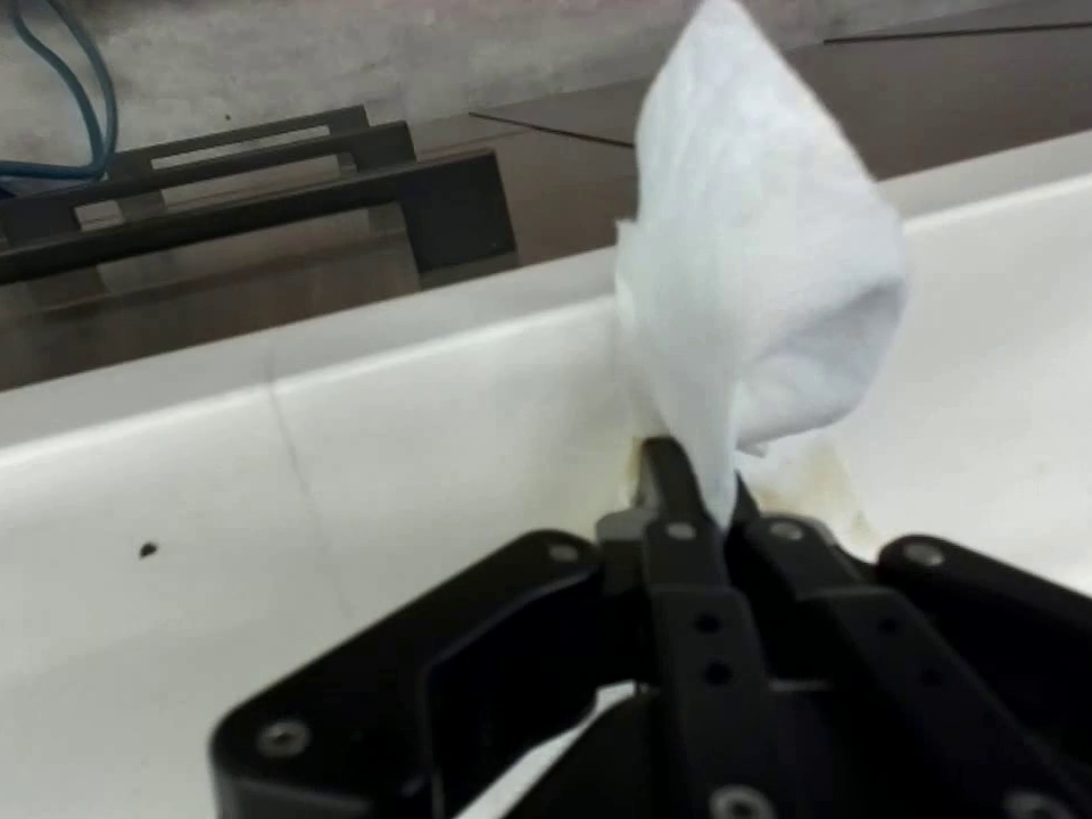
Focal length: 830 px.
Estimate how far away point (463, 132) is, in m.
0.721
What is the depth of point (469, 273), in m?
0.277
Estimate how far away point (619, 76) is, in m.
1.012
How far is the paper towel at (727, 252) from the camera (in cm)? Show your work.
Physical span ≈ 5.0 cm
Opposite edges: (618, 327), (862, 162)
Apparent span = √((862 − 618)² + (327 − 162)²) = 295 px
Depth = focal length × physical span ÷ apparent span = 830 × 5.0 ÷ 295 = 14.1 cm
